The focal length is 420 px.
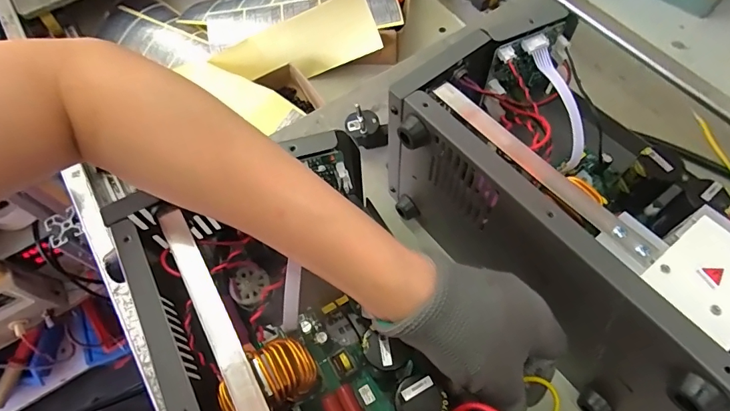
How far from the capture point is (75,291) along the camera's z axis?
78.7 cm

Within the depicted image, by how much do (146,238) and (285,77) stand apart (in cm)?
34.9

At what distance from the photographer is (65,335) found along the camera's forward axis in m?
0.99

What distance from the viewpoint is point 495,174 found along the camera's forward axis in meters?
0.27

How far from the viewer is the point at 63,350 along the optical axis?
3.326 feet

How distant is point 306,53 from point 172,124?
1.294 feet

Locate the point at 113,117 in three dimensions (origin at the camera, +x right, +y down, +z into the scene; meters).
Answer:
(-0.131, -0.046, 0.219)

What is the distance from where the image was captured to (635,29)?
53.7 centimetres

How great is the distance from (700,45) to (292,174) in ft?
1.84

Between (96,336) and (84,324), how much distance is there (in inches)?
1.57

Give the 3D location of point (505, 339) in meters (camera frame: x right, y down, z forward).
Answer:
(0.074, 0.070, 0.221)

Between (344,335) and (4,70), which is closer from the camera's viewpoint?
(4,70)

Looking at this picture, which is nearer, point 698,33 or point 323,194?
point 323,194

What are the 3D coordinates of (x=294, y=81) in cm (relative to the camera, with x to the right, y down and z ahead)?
(-9.6, -17.0, 57.8)

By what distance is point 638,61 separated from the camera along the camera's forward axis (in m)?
0.50

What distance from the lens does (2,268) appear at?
2.193 feet

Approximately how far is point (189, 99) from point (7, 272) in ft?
2.18

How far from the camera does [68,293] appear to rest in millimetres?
782

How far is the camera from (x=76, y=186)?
0.46 metres

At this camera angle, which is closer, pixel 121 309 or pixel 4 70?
pixel 4 70

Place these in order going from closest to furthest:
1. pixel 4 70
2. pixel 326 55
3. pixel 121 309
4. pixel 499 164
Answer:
pixel 4 70
pixel 499 164
pixel 121 309
pixel 326 55

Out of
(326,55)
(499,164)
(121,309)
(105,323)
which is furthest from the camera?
(105,323)

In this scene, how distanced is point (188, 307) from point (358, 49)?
1.437 ft
